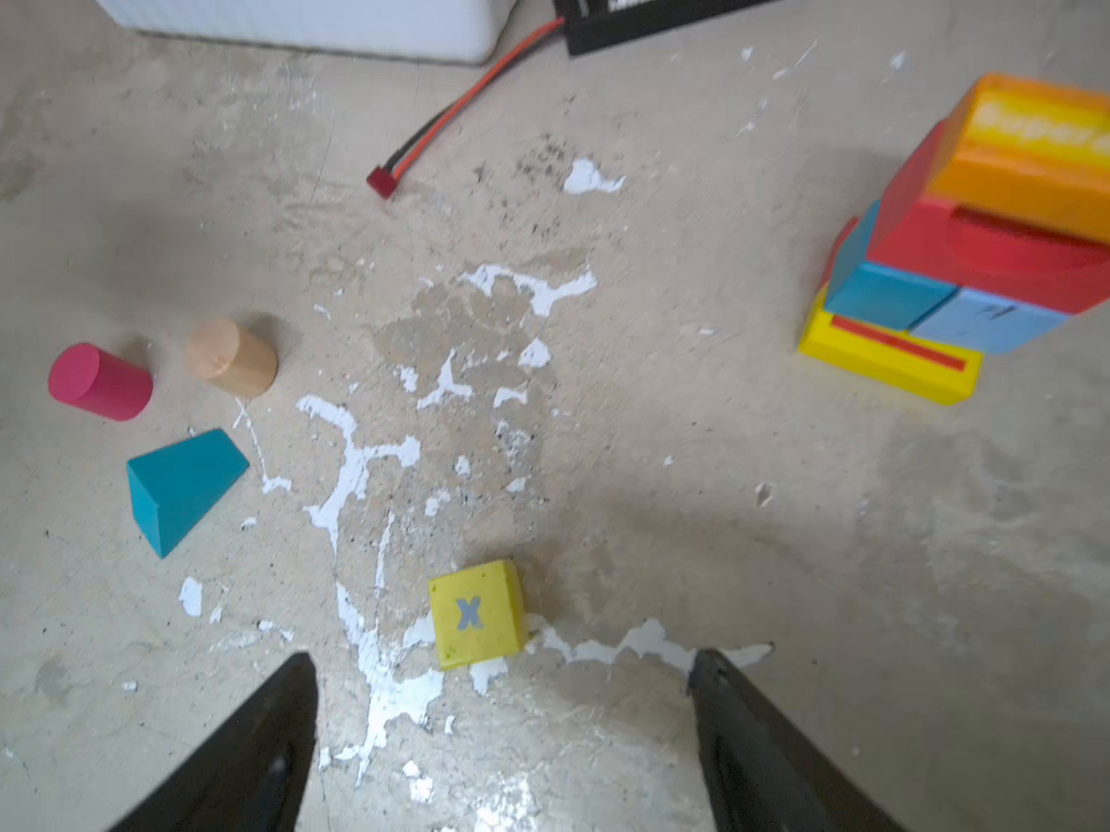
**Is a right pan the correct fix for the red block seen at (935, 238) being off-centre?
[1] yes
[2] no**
1

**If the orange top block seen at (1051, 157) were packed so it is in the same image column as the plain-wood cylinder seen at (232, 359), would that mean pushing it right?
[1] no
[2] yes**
1

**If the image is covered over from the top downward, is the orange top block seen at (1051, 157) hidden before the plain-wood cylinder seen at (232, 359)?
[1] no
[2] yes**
2

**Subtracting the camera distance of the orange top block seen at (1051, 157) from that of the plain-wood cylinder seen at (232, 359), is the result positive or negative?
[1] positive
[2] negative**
1

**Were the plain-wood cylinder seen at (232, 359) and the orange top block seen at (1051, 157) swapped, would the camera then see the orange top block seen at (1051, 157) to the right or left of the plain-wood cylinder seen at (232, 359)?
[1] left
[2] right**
1

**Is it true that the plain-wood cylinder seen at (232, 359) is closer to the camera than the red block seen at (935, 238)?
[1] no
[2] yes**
1

